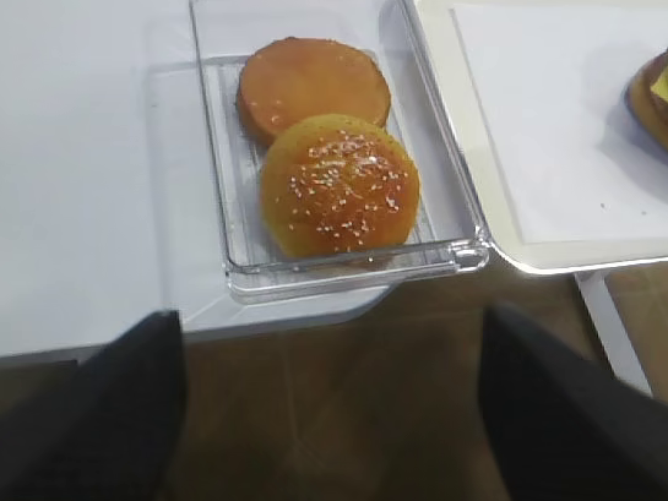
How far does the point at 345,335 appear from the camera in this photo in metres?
1.159

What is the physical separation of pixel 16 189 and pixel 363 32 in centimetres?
25.0

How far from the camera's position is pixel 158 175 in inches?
13.91

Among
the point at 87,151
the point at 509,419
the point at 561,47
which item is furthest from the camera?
the point at 561,47

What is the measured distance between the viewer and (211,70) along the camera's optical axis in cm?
39.4

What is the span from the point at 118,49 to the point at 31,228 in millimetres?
137

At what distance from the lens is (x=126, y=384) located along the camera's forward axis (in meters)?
0.091

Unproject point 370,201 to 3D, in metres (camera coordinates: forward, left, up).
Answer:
(0.320, -0.020, 0.026)

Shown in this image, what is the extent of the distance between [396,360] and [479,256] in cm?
86.8

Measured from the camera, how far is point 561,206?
0.379 metres

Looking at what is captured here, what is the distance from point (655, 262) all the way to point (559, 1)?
0.747ft

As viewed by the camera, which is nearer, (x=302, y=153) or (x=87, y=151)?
(x=302, y=153)

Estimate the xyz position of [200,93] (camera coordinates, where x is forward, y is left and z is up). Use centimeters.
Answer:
(38.4, 8.6, 10.1)

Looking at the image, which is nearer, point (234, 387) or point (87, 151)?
point (87, 151)

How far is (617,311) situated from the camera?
123.8 cm

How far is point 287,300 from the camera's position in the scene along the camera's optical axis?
32.8 cm

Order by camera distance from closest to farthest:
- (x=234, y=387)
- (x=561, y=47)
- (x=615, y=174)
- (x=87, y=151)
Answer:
(x=87, y=151)
(x=615, y=174)
(x=561, y=47)
(x=234, y=387)

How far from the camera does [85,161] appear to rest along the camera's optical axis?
351 mm

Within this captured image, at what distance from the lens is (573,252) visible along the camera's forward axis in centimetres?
36.3

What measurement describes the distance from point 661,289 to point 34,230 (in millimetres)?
1303

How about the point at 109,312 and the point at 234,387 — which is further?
the point at 234,387

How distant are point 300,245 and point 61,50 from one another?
214 millimetres

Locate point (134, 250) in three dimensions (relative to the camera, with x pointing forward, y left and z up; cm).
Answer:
(33.0, 11.0, 0.0)
